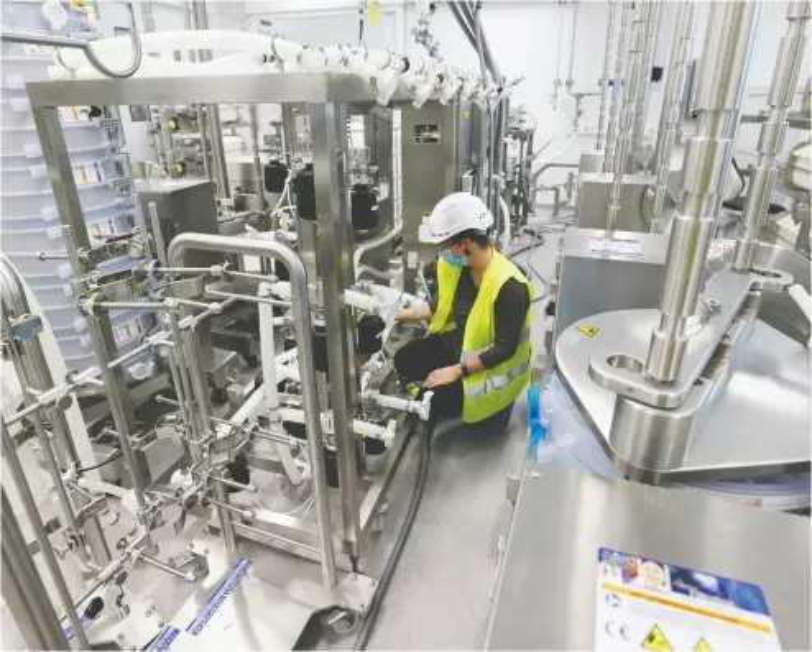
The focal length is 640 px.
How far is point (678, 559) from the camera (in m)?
1.086
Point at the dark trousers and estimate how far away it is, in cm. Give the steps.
Position in the image: (444, 394)
Opposite edges: (403, 345), (503, 431)
Size in pixels = sqrt((503 - 403)**2 + (431 - 345)**2) = 132 px
Real size ~ 61.7 cm
Distance from the camera = focal length * real size / size in pixels = 640 * 61.7 / 132 = 299.2 cm
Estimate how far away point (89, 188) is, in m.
2.883
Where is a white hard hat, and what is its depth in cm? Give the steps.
Position in the image: (456, 217)
Opposite edges: (419, 232), (485, 206)
Size in pixels = sqrt((485 - 419)**2 + (232 - 206)**2) = 71 px
Real size ~ 28.1 cm
Distance from the camera = focal length * real size / size in pixels = 640 * 28.1 / 71 = 253.3 cm
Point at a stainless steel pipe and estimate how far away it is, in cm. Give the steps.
Position in the image: (304, 362)
Opposite edges: (245, 240), (334, 585)
Size in pixels = sqrt((334 - 245)**2 + (585 - 240)**2) = 356 px
Real size ~ 94.6 cm
Distance from the camera = focal length * real size / size in pixels = 640 * 94.6 / 356 = 170.1 cm
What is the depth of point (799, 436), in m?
1.267
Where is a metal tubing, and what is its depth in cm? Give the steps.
Position in the image: (332, 294)
Opposite edges: (326, 104), (352, 554)
Size in pixels = sqrt((352 - 326)**2 + (554 - 104)**2) = 451 px
Real size ~ 126.1 cm
Distance from the camera = focal length * real size / size in pixels = 640 * 126.1 / 451 = 178.9 cm
